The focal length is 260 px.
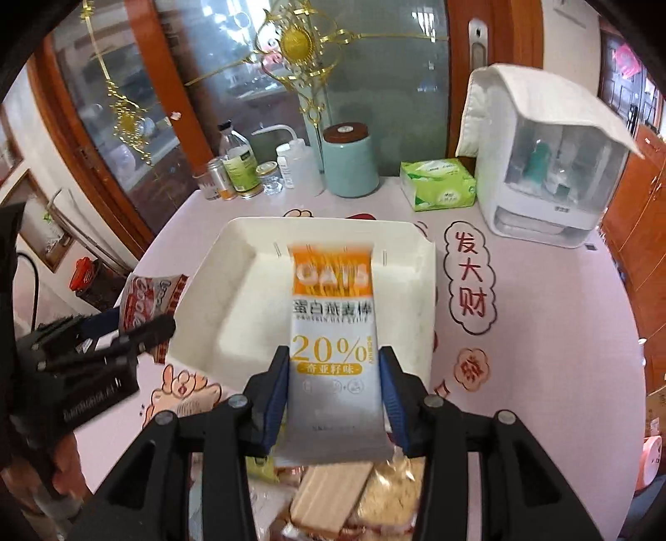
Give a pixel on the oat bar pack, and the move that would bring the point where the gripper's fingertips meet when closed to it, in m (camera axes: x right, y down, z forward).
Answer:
(335,333), offset (0.000, -0.016, -0.019)

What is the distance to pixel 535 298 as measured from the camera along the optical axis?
12.13 inches

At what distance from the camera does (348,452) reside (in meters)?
0.092

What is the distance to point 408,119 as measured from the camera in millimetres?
443

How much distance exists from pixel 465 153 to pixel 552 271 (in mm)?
277

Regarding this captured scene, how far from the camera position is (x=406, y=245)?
1.130 ft

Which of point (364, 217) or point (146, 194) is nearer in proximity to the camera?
point (364, 217)

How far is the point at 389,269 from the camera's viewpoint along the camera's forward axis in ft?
1.249

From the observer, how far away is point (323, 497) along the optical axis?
18.8cm

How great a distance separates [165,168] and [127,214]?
17.41 inches

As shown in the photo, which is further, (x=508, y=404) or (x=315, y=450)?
(x=508, y=404)

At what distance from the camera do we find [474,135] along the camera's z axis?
0.358 m

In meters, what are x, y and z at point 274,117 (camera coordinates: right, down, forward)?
(-0.138, -0.393, 0.486)

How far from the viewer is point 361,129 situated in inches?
16.18

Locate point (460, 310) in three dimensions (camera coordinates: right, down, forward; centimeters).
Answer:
(17.8, 3.4, 32.6)

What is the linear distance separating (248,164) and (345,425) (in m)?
0.568

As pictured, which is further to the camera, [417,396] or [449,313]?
[449,313]

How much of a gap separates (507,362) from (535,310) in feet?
0.346
